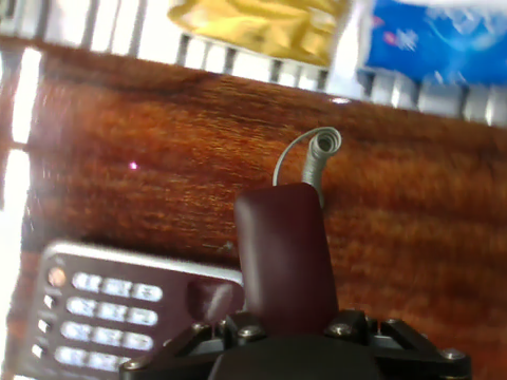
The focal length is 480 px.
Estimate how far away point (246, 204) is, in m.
0.17
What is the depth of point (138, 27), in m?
0.39
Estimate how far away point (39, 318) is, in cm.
36.1
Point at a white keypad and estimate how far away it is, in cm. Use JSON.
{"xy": [143, 317], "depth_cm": 36.3}
